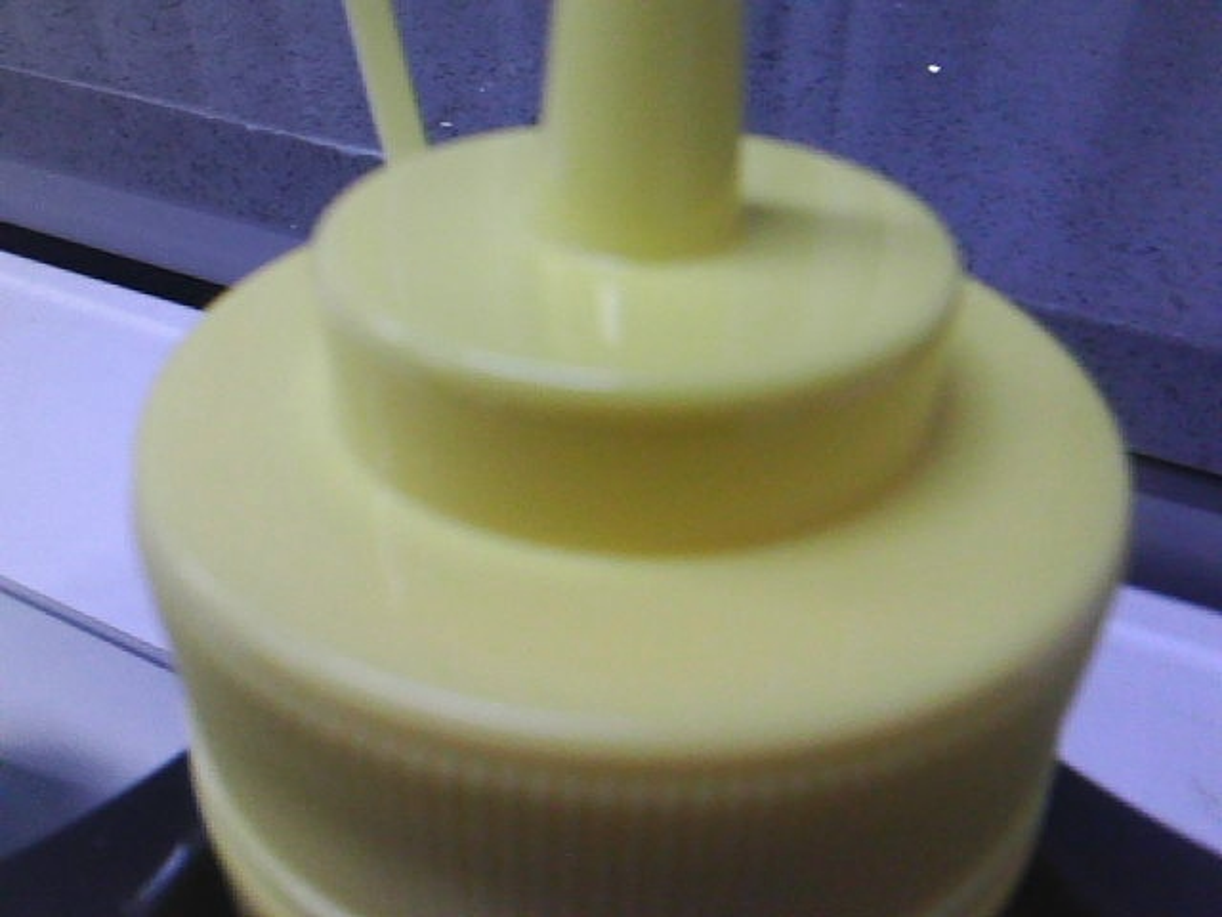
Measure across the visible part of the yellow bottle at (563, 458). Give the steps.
Physical size ≈ 7.1 cm
Edge pixels: (140, 458), (1121, 458)
Apparent size = 1121 - 140 = 981 px
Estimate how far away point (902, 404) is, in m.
0.064
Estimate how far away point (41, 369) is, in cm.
38.1
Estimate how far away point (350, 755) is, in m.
0.054
